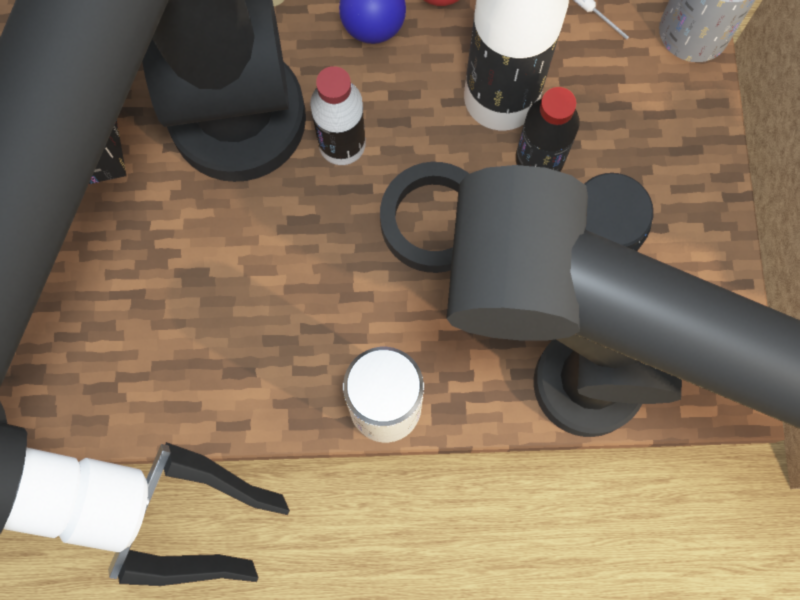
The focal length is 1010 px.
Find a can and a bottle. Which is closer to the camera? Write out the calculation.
Can: at (384, 393), depth: about 81.9 cm
Bottle: at (338, 117), depth: about 90.3 cm
Depths: 81.9 < 90.3
Closer: can
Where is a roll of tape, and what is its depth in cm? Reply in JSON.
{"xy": [392, 203], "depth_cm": 96.4}
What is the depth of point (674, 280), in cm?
56.7
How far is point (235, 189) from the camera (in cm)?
99.3
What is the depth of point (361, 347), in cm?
95.3
